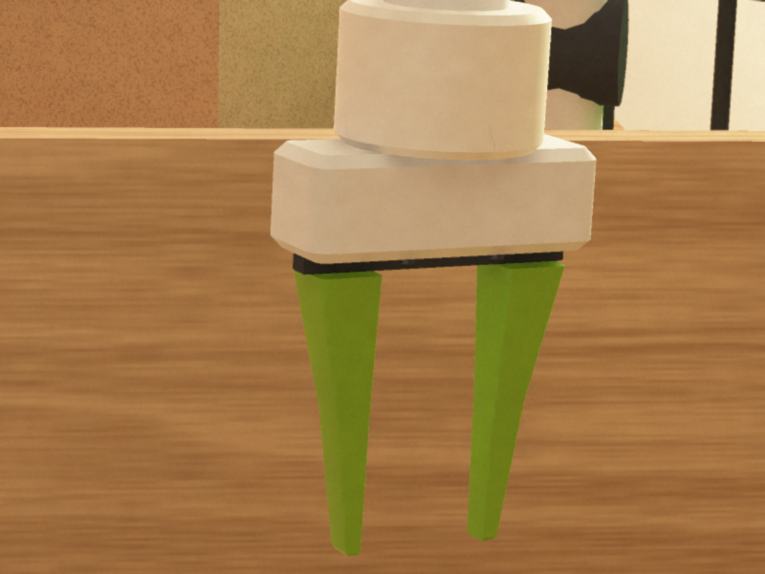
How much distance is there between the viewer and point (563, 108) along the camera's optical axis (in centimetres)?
121.9

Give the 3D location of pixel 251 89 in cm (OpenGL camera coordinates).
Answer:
(-6.8, 10.3, -130.7)

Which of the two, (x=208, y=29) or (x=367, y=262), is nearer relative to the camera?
(x=367, y=262)

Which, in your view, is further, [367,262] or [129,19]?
[129,19]

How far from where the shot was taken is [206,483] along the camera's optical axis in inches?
40.62

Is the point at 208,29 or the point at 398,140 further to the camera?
the point at 208,29

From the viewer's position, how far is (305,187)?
0.800 meters

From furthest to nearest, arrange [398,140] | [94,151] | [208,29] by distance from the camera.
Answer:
[208,29]
[94,151]
[398,140]

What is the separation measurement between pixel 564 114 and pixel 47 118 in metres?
0.300

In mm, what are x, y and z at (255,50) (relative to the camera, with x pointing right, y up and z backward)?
(-66, 124, -1304)

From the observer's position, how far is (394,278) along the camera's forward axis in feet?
3.333

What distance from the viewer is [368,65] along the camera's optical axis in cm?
80.2

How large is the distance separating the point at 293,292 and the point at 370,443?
0.240ft

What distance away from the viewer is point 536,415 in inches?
40.89

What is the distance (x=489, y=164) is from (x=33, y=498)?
0.300m

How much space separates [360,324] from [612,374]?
241 millimetres

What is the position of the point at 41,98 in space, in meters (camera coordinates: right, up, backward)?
(-0.184, 0.102, -1.348)

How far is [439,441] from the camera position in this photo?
1.037m

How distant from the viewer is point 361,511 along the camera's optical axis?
84.1 cm

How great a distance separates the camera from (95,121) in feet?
4.368

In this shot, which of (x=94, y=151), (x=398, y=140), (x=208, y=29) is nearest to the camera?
(x=398, y=140)

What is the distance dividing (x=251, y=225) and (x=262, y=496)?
0.116m

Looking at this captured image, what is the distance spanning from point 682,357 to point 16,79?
1.556 ft
